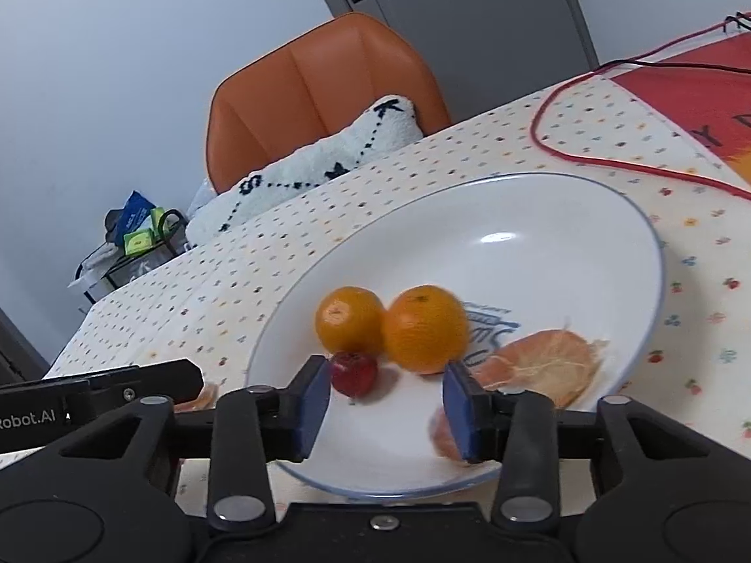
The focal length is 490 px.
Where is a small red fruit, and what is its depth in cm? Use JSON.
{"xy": [353, 373], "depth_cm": 23.1}
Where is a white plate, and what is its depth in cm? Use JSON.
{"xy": [554, 226], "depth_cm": 25.5}
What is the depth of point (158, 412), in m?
0.08
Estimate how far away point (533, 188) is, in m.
0.27
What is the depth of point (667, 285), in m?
0.21
